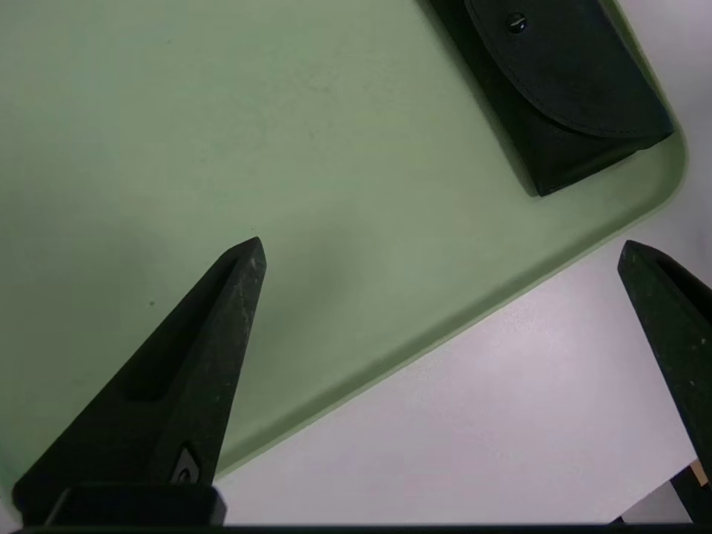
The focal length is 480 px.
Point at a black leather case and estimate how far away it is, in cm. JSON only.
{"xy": [580, 110], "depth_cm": 23.6}
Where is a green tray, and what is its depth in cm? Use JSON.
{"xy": [158, 130], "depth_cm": 23.0}
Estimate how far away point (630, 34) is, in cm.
28.0
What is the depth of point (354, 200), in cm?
24.6
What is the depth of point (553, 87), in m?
0.234
